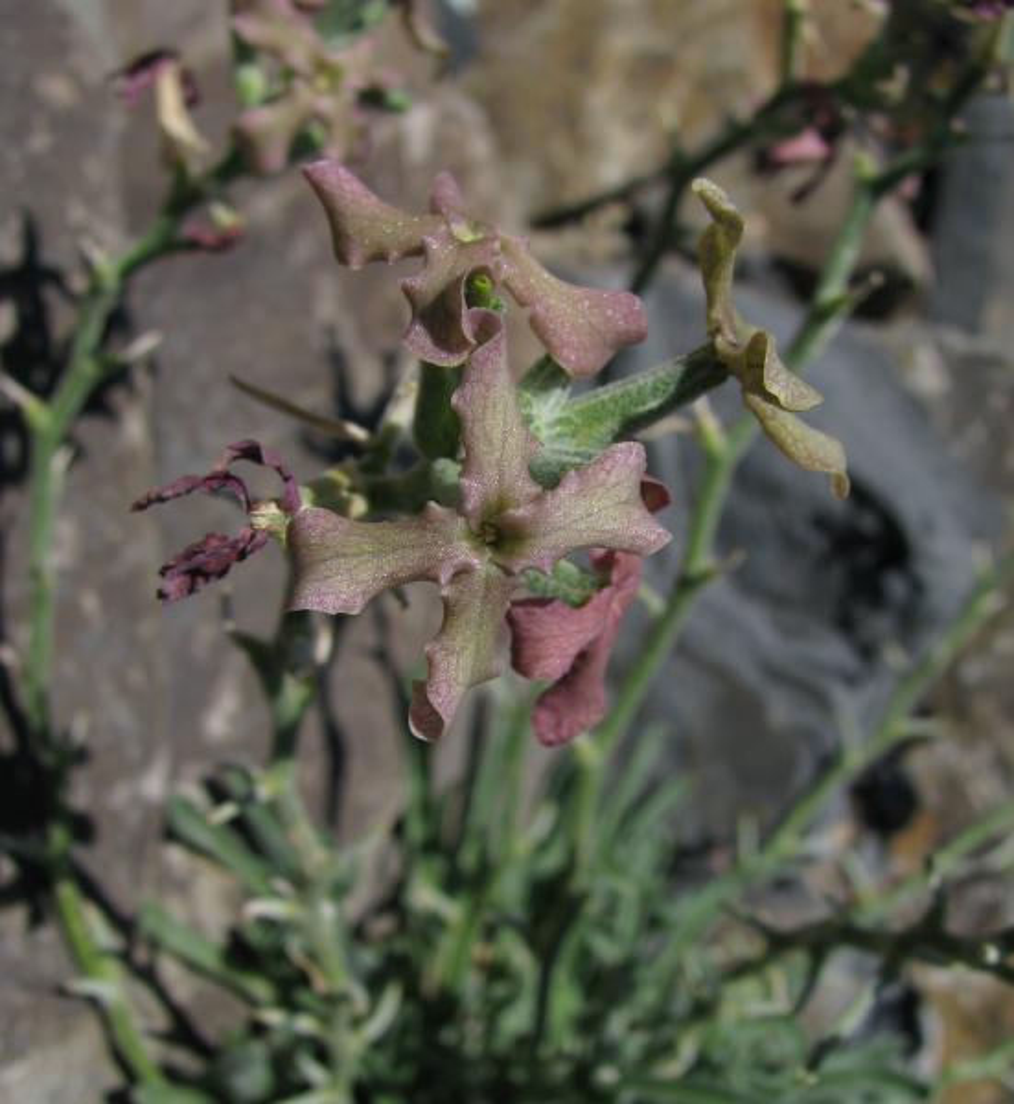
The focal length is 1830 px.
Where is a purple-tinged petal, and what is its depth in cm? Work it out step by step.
Position in the image: (492, 429)
Edges: (486, 311), (495, 516)
Size in the image = √((495 − 486)² + (516 − 311)²) = 205 px
True size ≈ 1.3 cm
Depth = focal length × true size ÷ size in the image = 1830 × 1.3 ÷ 205 = 11.6 cm
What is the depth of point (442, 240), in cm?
11.7
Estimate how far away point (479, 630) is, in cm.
11.5
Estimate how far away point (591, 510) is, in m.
0.116
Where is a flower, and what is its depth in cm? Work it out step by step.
Position in the image: (475, 534)
Edges: (321, 611), (630, 442)
Size in the image = √((630 − 321)² + (611 − 442)²) = 352 px
True size ≈ 2.2 cm
Depth = focal length × true size ÷ size in the image = 1830 × 2.2 ÷ 352 = 11.4 cm
